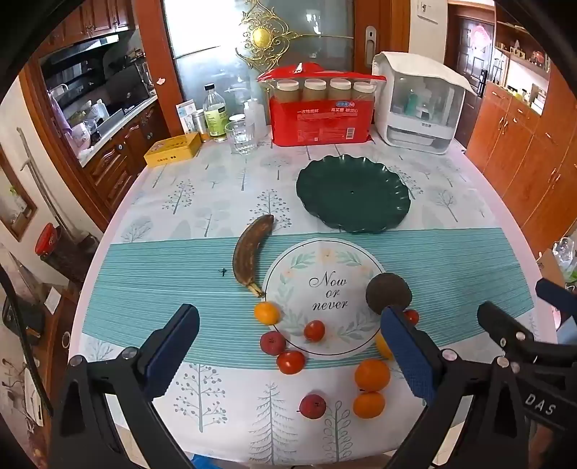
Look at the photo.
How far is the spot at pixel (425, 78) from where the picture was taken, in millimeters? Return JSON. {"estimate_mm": 382}
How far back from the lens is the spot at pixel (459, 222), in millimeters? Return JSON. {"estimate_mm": 388}
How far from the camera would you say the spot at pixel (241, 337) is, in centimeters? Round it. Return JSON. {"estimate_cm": 29}
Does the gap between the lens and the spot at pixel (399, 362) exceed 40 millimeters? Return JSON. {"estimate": true}
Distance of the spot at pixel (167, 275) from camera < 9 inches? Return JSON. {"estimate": false}
